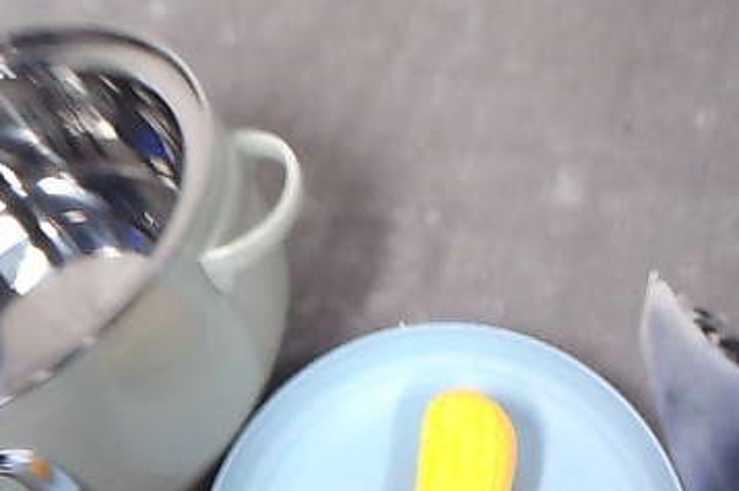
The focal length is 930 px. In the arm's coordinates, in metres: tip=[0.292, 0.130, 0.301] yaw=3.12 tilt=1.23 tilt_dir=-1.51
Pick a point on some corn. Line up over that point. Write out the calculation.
Corn: at (463, 487)
Going straight down, the gripper lands: below the image
Gap right in the image ≈ 0.005 m
Gap up in the image ≈ 0.102 m
Image right, in the arm's axes = (cos(yaw), sin(yaw)) = (cos(3.12), sin(3.12)) = (-1.000, 0.022)
Image up, in the arm's axes = (-sin(yaw), cos(yaw)) = (-0.022, -1.000)
Move = gap right · image right + gap up · image up = 0.005 · (-1.000, 0.022) + 0.102 · (-0.022, -1.000) = (-0.007, -0.102) m
Target = tip + move = (0.292, 0.130) + (-0.007, -0.102) = (0.285, 0.028) m
Length of the move = √((-0.007)² + (-0.102)²) = 0.102 m
Lined up before the move (within 0.02 m)? 0.102 ≥ 0.02, so no
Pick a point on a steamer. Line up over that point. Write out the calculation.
Steamer: at (25, 271)
Going straight down, the gripper lands: below the image
Gap right in the image ≈ -0.226 m
Gap up in the image ≈ 0.261 m
Image right, in the arm's axes = (cos(yaw), sin(yaw)) = (cos(3.12), sin(3.12)) = (-1.000, 0.022)
Image up, in the arm's axes = (-sin(yaw), cos(yaw)) = (-0.022, -1.000)
Move = gap right · image right + gap up · image up = -0.226 · (-1.000, 0.022) + 0.261 · (-0.022, -1.000) = (0.220, -0.266) m
Target = tip + move = (0.292, 0.130) + (0.220, -0.266) = (0.512, -0.136) m
Length of the move = √(0.220² + (-0.266)²) = 0.345 m
Lined up before the move (within 0.02 m)? 0.345 ≥ 0.02, so no
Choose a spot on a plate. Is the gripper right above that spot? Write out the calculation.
Plate: at (583, 477)
Going straight down, the gripper lands: below the image
Gap right in the image ≈ 0.053 m
Gap up in the image ≈ 0.119 m
Image right, in the arm's axes = (cos(yaw), sin(yaw)) = (cos(3.12), sin(3.12)) = (-1.000, 0.022)
Image up, in the arm's axes = (-sin(yaw), cos(yaw)) = (-0.022, -1.000)
Move = gap right · image right + gap up · image up = 0.053 · (-1.000, 0.022) + 0.119 · (-0.022, -1.000) = (-0.056, -0.118) m
Target = tip + move = (0.292, 0.130) + (-0.056, -0.118) = (0.236, 0.012) m
Length of the move = √((-0.056)² + (-0.118)²) = 0.131 m
Lined up (within 0.02 m)? 0.131 ≥ 0.02, so no
